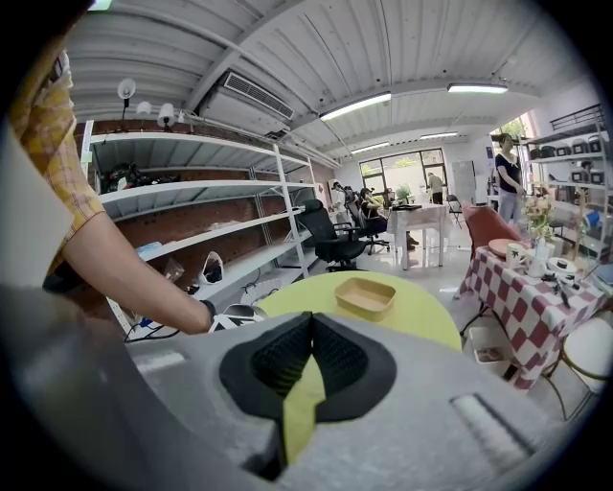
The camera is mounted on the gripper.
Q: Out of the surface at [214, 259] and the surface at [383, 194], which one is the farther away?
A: The surface at [383, 194].
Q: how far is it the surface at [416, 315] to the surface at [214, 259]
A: ~1.45 m.
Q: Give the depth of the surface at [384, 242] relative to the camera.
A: ~2.79 m.
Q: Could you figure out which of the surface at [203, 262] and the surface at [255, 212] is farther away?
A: The surface at [255, 212].
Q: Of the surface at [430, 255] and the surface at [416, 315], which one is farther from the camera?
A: The surface at [430, 255].
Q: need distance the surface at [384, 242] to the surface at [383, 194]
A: ~3.34 m.
